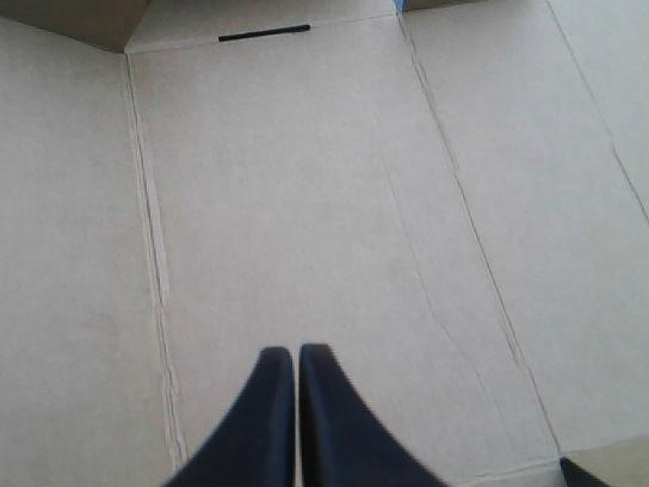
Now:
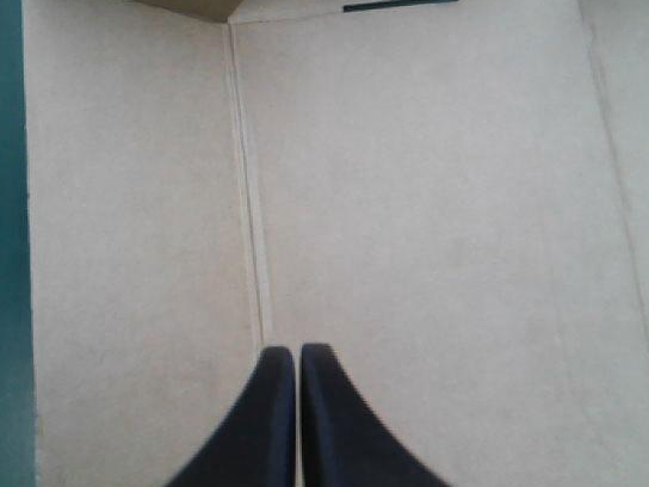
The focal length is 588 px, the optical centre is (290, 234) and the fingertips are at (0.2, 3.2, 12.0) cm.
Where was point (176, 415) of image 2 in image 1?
[78, 357]
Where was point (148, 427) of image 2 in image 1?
[50, 366]
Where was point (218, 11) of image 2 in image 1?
[114, 39]
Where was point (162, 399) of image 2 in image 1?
[65, 344]
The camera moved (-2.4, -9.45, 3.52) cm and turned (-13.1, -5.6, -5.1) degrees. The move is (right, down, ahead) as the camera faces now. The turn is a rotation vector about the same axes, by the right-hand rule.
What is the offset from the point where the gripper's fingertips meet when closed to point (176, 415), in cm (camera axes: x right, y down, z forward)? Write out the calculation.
Match in image 1: (78, 357)
Lens distortion: small
With the camera's turn undone = (78, 357) rotated by (13.1, 5.6, 5.1) degrees = (140, 203)
Parallax in y = 203 − 415 = -212 px
Pixels from centre = 203 − 234 = -31 px
Depth = (focal length × move down − pixels from centre × move ahead) ÷ parallax = (588 × (-9.45) − (-31) × 3.52) ÷ (-212) = (-5556.6 − (-109.12)) ÷ (-212) = -5447.48 ÷ (-212) = 25.7 cm
Right of the camera = (x − centre x) × depth ÷ focal length = (176 − 290) × 25.7 ÷ 588 = -5.0 cm
Down from the camera = (y − centre y) × depth ÷ focal length = (415 − 234) × 25.7 ÷ 588 = 7.9 cm
Offset = (right, down, depth) − fingertips = (-5.0, 7.9, 25.7) − (0.2, 3.2, 12.0) = (-5.2, 4.7, 13.7) cm
Between the fingers? no
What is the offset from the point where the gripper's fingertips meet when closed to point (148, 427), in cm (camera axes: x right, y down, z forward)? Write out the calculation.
Match in image 1: (50, 366)
Lens distortion: small
With the camera's turn undone = (50, 366) rotated by (13.1, 5.6, 5.1) degrees = (115, 209)
Parallax in y = 209 − 427 = -218 px
Pixels from centre = 209 − 234 = -25 px
Depth = (focal length × move down − pixels from centre × move ahead) ÷ parallax = (588 × (-9.45) − (-25) × 3.52) ÷ (-218) = (-5556.6 − (-88)) ÷ (-218) = -5468.6 ÷ (-218) = 25.1 cm
Right of the camera = (x − centre x) × depth ÷ focal length = (148 − 290) × 25.1 ÷ 588 = -6.1 cm
Down from the camera = (y − centre y) × depth ÷ focal length = (427 − 234) × 25.1 ÷ 588 = 8.2 cm
Offset = (right, down, depth) − fingertips = (-6.1, 8.2, 25.1) − (0.2, 3.2, 12.0) = (-6.3, 5.0, 13.1) cm
Between the fingers? no
